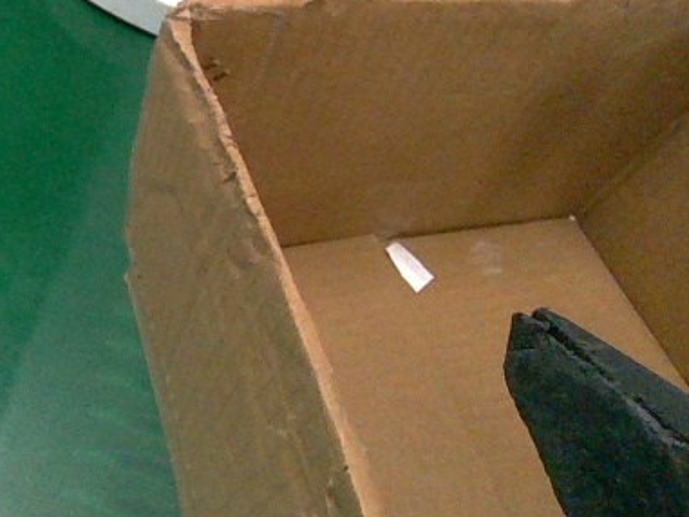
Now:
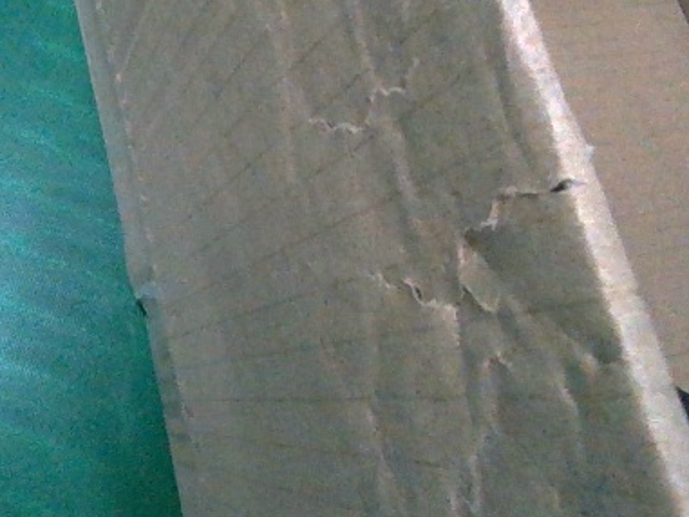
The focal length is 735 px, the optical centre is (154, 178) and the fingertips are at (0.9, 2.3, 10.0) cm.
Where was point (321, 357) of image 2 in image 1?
out of view
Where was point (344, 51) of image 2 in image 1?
[275, 393]
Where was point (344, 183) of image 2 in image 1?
[283, 463]
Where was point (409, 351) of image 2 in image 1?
out of view
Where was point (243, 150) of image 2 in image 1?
[239, 441]
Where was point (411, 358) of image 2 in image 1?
out of view
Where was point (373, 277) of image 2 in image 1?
[301, 515]
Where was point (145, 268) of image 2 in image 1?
out of view
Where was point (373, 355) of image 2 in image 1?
out of view
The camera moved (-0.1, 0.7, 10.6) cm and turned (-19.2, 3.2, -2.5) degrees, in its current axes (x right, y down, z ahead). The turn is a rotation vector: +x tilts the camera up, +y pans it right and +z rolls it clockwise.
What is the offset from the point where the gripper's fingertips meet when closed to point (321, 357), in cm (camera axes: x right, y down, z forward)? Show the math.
In image 1: out of view, so can't triangulate
Depth ≈ 10.9 cm
Right of the camera = (x - centre x) · depth / focal length = (321 - 154) · 10.9 / 735 = 2.5 cm
Down from the camera = (y - centre y) · depth / focal length = (357 - 178) · 10.9 / 735 = 2.7 cm
From the fingertips = (right, down, depth) - fingertips = (2.5, 2.7, 10.9) - (0.9, 2.3, 10.0) = (1.6, 0.4, 0.9) cm
Between the fingers? maybe
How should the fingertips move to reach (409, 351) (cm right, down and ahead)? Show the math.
In image 1: out of view, so can't triangulate
Depth ≈ 8.5 cm
Right of the camera = (x - centre x) · depth / focal length = (409 - 154) · 8.5 / 735 = 2.9 cm
Down from the camera = (y - centre y) · depth / focal length = (351 - 178) · 8.5 / 735 = 2.0 cm
From the fingertips = (right, down, depth) - fingertips = (2.9, 2.0, 8.5) - (0.9, 2.3, 10.0) = (2.0, -0.3, -1.5) cm
Between the fingers? maybe
